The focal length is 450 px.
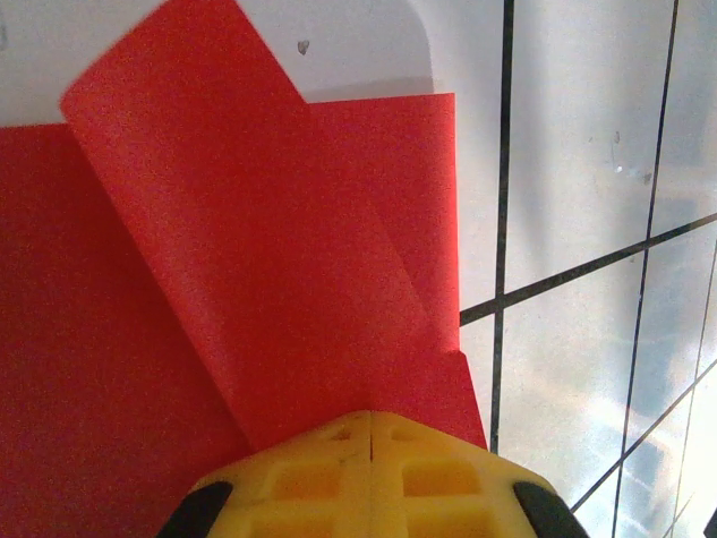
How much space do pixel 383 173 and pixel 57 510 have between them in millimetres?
72

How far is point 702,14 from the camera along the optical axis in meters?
0.172

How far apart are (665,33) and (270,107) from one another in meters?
0.162

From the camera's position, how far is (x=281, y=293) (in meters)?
0.071

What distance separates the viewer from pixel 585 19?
0.121 meters

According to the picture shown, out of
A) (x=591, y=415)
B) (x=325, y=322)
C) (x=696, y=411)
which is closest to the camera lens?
(x=325, y=322)

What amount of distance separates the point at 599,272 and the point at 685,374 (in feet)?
0.484

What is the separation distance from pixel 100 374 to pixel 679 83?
0.210m

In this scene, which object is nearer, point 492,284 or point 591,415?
point 492,284

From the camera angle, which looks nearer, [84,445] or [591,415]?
[84,445]

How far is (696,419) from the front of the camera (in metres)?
0.279

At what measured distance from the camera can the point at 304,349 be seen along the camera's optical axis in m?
0.076

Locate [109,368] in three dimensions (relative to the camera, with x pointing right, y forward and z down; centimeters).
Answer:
(-3.4, 6.1, 1.4)

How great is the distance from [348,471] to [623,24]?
15.0cm

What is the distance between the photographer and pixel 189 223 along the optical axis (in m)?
0.061

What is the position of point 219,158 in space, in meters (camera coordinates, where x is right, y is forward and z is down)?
(-0.019, 0.061, -0.015)

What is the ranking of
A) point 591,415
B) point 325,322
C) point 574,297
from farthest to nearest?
point 591,415 > point 574,297 > point 325,322

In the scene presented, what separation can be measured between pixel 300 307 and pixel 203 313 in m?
0.016

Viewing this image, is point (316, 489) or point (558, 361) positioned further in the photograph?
point (558, 361)

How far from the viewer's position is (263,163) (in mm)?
65

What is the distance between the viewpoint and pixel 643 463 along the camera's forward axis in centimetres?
22.5

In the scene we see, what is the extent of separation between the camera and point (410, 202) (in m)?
0.089

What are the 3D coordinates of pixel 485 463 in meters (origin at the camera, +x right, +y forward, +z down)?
(0.020, 0.069, 0.030)
